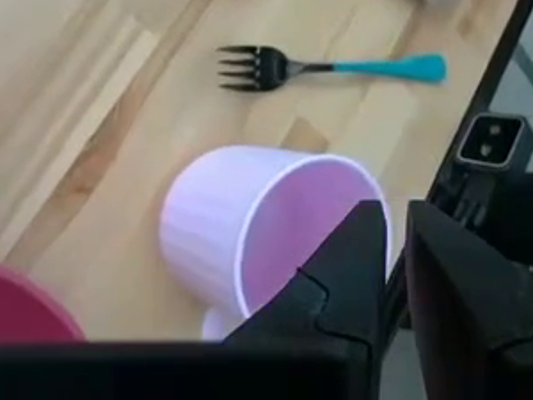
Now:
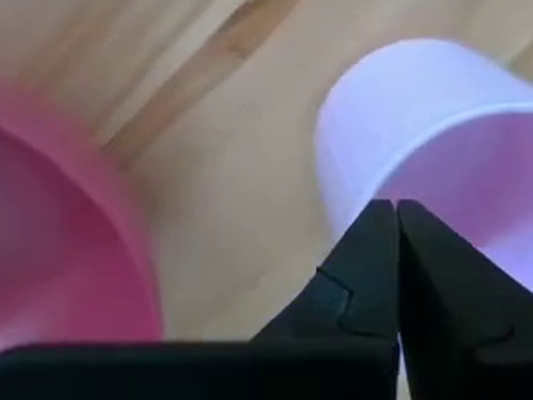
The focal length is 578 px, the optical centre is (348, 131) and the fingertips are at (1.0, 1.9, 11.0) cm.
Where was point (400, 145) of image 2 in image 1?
[245, 211]
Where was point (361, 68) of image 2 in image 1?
[187, 176]
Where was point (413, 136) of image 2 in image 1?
[251, 202]
